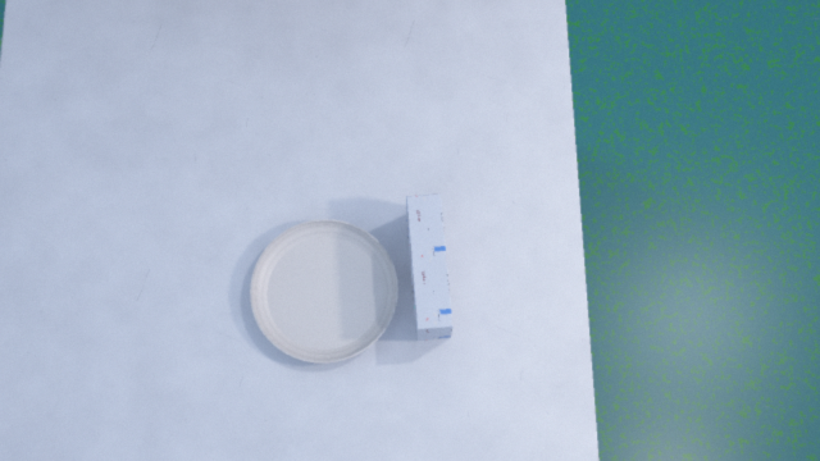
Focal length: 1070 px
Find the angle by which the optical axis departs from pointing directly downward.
17°.
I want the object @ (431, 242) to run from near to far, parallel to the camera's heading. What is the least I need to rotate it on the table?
5°.
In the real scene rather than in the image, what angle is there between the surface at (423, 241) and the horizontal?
0°.
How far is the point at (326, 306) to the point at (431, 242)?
14 cm.
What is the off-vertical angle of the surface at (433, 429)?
90°.
